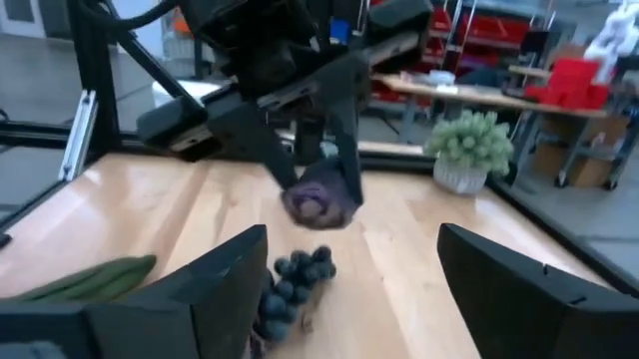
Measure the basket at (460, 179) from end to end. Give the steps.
True size ~ 8.7 cm
Edge pixels: (433, 171), (482, 185)
Size in the image = sqrt((482 - 433)**2 + (185 - 171)**2) = 51 px
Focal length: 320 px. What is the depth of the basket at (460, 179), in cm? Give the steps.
Depth = focal length * true size / size in the image = 320 * 8.7 / 51 = 54.6 cm
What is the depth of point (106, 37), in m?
0.493
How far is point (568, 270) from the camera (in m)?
0.418
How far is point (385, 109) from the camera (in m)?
4.090
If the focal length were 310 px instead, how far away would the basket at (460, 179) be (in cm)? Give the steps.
Depth = focal length * true size / size in the image = 310 * 8.7 / 51 = 52.9 cm
